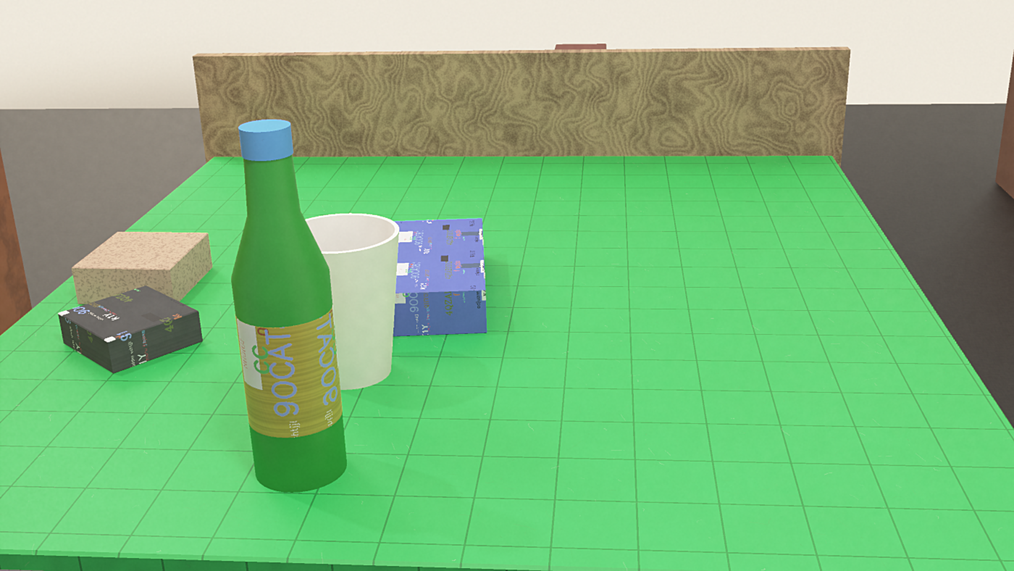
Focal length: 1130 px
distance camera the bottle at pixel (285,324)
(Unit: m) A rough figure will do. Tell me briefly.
It's roughly 0.68 meters from the lens.

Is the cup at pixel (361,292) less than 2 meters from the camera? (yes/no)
yes

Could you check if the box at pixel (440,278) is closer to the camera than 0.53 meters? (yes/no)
no

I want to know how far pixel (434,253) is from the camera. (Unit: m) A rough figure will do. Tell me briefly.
Its depth is about 1.01 meters.

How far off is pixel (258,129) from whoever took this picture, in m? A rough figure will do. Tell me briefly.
It's 0.66 meters away.

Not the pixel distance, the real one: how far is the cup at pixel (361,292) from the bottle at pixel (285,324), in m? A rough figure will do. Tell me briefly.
Roughly 0.14 meters.

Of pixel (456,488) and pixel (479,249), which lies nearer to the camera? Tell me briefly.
Pretty sure it's pixel (456,488).

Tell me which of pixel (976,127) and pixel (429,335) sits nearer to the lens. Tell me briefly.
That's pixel (429,335).

